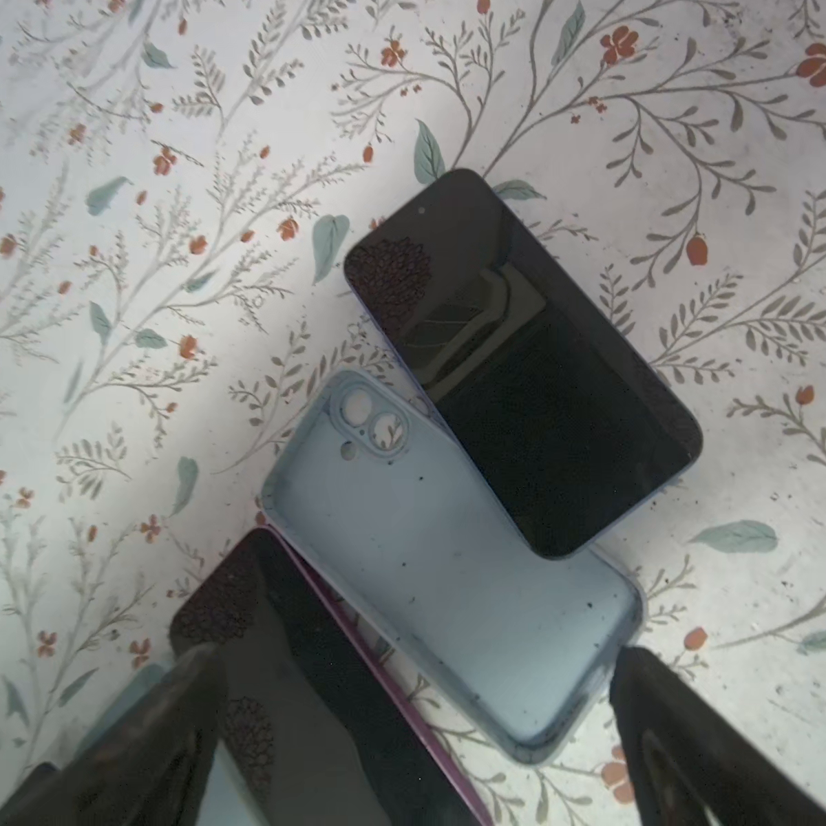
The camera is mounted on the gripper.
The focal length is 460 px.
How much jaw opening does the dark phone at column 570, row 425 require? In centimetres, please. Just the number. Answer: 7.1
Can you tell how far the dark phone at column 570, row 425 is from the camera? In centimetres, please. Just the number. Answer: 17.1
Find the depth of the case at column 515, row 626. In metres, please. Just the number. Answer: 0.174
